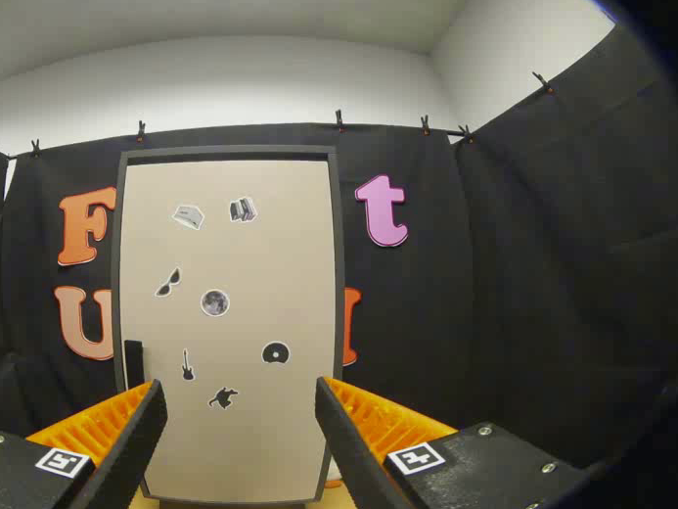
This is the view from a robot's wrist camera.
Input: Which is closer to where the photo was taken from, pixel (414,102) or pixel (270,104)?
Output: Pixel (270,104) is closer.
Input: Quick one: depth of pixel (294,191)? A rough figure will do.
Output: It's about 516 millimetres away.
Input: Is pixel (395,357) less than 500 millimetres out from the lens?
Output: no
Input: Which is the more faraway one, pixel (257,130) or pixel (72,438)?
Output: Pixel (257,130) is the more distant one.
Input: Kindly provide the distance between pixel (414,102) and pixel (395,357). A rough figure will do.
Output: It's about 1544 millimetres.
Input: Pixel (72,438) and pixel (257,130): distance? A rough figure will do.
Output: Around 1190 millimetres.
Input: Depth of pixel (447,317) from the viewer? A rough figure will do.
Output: That's 1103 millimetres.
